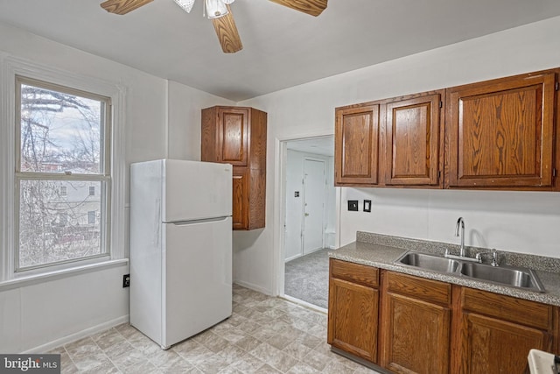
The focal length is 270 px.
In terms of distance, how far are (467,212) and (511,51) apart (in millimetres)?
1209

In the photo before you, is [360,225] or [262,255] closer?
[360,225]

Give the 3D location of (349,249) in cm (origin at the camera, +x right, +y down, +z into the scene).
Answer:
(60, 54, 238)

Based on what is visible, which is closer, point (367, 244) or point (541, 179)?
point (541, 179)

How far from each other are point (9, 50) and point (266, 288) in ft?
10.8

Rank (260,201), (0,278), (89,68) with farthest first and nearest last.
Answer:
1. (260,201)
2. (89,68)
3. (0,278)

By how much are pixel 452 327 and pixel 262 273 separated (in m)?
2.24

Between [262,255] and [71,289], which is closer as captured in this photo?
[71,289]

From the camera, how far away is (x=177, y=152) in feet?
10.4

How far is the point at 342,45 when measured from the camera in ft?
7.36

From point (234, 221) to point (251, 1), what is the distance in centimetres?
221

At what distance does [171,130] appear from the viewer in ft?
10.1

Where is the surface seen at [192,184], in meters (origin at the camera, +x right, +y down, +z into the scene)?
(-0.77, -0.02, 2.43)

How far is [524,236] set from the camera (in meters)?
1.93

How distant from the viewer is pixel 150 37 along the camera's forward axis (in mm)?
2141

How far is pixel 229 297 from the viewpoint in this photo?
9.27 feet

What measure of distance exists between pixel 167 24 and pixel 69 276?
7.21 ft

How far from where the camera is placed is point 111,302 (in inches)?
103

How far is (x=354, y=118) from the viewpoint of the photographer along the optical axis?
2.37m

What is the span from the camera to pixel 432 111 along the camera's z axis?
6.57ft

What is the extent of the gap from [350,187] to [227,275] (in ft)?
4.97

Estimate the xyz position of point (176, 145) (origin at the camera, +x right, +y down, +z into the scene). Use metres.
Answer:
(-1.19, -0.47, 3.14)

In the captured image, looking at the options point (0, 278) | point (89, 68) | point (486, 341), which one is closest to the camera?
point (486, 341)
